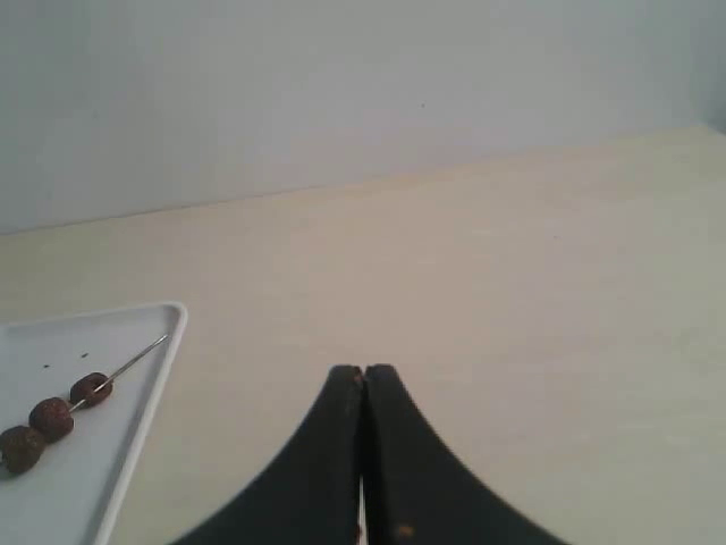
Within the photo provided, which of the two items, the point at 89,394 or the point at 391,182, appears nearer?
the point at 89,394

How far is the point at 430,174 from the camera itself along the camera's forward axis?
2.284 feet

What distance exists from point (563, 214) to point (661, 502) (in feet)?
1.068

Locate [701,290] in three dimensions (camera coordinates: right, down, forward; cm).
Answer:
(26.6, 3.1, 44.1)

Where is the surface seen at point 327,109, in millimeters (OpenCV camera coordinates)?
(-39, -162, 648)

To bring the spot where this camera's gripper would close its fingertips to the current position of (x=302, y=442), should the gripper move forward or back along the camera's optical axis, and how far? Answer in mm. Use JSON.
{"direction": "back", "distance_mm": 35}

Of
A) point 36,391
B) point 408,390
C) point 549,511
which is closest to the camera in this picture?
point 549,511

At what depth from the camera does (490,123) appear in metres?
0.674

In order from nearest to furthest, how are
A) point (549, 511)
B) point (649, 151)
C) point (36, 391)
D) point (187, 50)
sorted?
point (549, 511) < point (36, 391) < point (187, 50) < point (649, 151)

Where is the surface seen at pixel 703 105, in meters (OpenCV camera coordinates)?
(0.416, -0.176, 0.686)

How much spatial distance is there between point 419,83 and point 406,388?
15.18 inches

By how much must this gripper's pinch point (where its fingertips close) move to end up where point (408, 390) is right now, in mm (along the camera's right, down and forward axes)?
(33, 64, 264)

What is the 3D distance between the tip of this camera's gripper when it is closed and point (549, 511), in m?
0.230

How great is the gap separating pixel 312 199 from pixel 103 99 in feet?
0.838

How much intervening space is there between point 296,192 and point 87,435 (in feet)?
1.261

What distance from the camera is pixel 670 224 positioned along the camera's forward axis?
52.9 centimetres

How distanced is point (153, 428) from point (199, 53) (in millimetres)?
402

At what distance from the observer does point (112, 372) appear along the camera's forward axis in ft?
1.435

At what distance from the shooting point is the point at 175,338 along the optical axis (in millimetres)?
463

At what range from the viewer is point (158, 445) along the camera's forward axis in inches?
14.51

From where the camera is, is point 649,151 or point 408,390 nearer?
point 408,390

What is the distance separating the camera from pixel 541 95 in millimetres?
662

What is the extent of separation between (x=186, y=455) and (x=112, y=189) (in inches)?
16.94

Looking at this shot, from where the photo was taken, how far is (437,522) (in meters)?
0.065

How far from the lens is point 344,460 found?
0.263 feet

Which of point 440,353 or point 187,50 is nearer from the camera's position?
point 440,353

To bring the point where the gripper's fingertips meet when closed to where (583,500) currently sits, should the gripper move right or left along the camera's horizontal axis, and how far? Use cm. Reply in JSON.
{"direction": "right", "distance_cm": 11.9}
